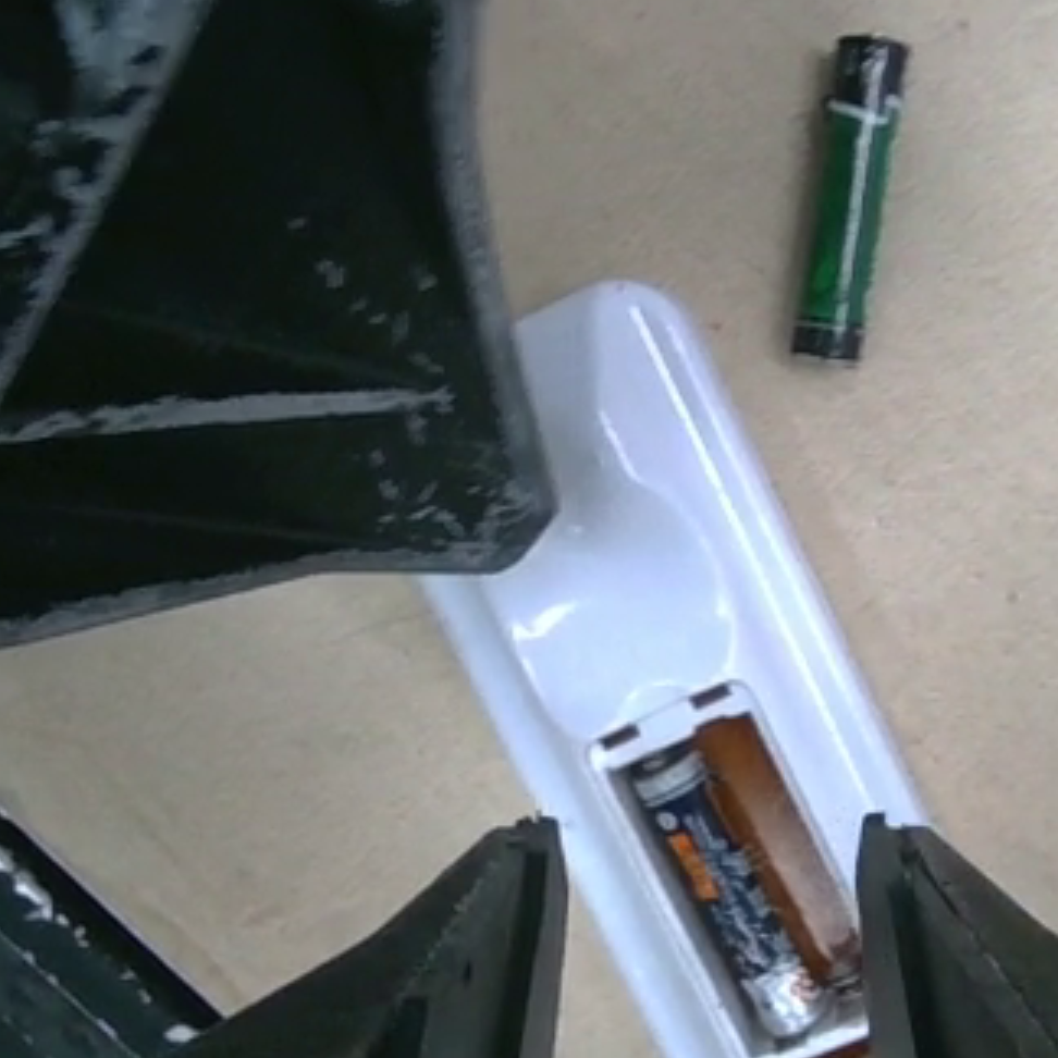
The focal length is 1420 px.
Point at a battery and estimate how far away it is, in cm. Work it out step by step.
Location: (863, 102)
Opposite edges: (822, 356), (874, 37)
Size in pixels = sqrt((874 - 822)**2 + (356 - 37)**2) = 323 px
True size ~ 4.2 cm
Depth = focal length * true size / size in pixels = 1420 * 4.2 / 323 = 18.5 cm
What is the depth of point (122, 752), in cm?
21.9
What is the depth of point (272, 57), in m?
0.103
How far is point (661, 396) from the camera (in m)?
0.186
